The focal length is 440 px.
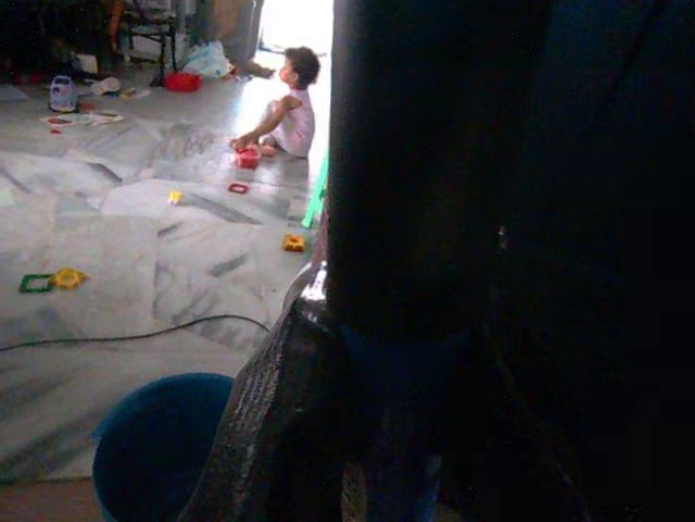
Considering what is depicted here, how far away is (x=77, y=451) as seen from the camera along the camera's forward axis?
2.905 ft

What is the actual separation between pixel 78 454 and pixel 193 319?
0.43 meters

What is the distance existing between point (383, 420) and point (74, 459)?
1.04 metres

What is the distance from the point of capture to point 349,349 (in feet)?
0.22

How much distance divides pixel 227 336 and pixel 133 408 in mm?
483

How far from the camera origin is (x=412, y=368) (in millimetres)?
65

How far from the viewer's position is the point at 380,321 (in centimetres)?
6.2

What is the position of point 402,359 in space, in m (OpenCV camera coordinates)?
(0.008, 0.015, 0.064)

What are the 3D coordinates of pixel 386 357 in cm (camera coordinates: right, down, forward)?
(0.6, 1.5, 6.4)

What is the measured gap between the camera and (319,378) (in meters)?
0.06

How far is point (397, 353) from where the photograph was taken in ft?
0.21

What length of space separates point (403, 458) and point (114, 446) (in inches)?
30.39

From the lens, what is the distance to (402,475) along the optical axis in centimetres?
7.7

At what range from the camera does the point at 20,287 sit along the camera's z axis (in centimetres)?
120.9

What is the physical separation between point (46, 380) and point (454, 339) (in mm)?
1184

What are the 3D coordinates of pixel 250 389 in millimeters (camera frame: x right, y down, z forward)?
(-13, 18, 61)

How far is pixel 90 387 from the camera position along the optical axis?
1000 millimetres
